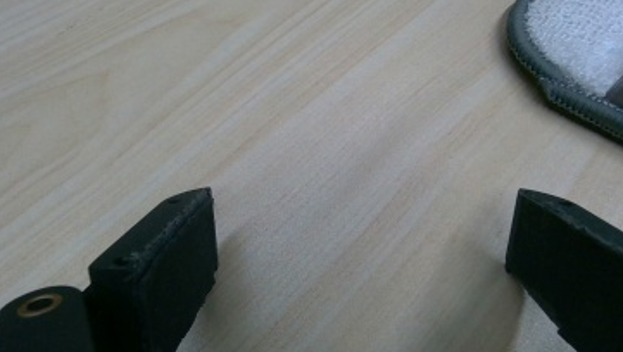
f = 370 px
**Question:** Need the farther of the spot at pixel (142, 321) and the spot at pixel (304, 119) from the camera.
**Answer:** The spot at pixel (304, 119).

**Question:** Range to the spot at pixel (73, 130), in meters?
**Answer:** Around 0.128 metres.

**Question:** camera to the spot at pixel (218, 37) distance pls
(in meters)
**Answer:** Around 0.148 metres.

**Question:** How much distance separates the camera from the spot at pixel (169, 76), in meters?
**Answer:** Around 0.139 metres.

